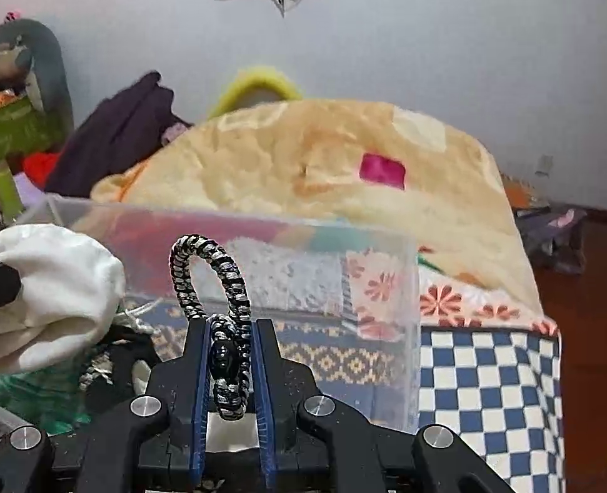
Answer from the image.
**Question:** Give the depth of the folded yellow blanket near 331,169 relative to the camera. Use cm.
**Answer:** 67.3

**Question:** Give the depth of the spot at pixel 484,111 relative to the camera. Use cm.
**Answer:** 140.1

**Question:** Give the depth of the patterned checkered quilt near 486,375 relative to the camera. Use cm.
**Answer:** 21.5

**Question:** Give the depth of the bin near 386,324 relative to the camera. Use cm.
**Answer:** 24.8

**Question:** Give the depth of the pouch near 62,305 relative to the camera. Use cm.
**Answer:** 13.9

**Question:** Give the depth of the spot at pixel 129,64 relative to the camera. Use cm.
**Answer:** 139.1

